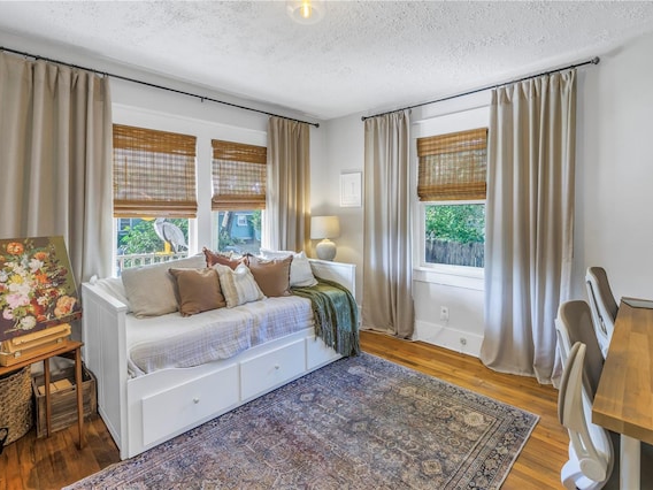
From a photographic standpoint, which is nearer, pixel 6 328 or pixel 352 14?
pixel 6 328

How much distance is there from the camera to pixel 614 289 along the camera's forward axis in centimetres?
249

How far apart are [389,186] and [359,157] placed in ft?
1.98

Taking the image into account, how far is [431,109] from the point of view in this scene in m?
3.46

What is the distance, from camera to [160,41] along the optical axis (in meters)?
2.40

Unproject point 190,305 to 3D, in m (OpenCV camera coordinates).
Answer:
(-0.95, 0.42, 2.49)

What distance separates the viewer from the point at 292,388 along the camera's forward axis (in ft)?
8.73

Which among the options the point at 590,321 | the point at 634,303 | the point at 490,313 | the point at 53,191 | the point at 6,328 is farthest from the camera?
the point at 490,313

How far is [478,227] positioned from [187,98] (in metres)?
2.89

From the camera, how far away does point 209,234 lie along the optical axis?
3.38 metres

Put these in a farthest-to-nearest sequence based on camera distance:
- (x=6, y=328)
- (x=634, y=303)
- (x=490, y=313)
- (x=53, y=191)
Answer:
(x=490, y=313)
(x=53, y=191)
(x=634, y=303)
(x=6, y=328)

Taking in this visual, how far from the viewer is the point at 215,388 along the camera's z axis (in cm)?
225

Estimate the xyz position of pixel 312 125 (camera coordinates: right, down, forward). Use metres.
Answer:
(-0.17, -1.41, 4.20)

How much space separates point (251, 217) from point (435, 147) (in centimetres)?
201

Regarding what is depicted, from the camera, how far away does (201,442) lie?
204cm

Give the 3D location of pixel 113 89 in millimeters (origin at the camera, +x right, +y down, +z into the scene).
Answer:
(-1635, -1195, 2738)

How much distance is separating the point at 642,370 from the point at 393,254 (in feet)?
8.48

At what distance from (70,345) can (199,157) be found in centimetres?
195

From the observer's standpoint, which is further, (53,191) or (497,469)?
(53,191)

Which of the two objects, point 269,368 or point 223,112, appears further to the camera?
point 223,112

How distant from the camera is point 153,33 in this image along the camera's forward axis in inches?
90.3

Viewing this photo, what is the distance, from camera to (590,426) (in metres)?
1.07

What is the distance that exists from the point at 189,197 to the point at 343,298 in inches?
65.4
